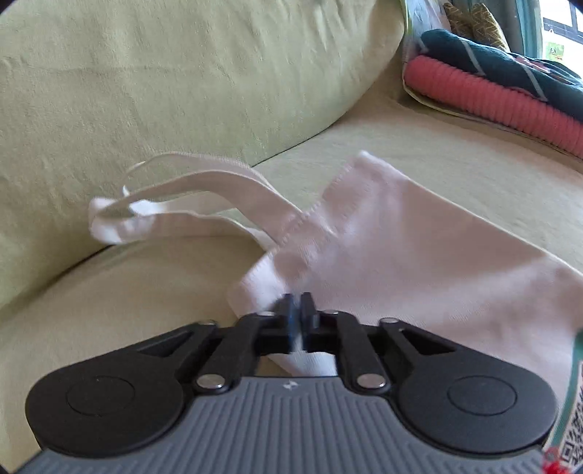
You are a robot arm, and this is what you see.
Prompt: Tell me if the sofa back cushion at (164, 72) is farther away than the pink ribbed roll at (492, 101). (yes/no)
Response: no

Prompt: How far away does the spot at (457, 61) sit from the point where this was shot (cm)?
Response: Depth: 42.7 cm.

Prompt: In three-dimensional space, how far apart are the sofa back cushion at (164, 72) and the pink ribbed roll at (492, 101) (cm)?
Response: They're about 57.3 cm apart.

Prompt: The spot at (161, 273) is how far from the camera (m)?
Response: About 0.224 m from the camera.

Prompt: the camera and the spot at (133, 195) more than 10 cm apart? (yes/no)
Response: yes

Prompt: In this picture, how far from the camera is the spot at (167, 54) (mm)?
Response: It's 219 mm away.

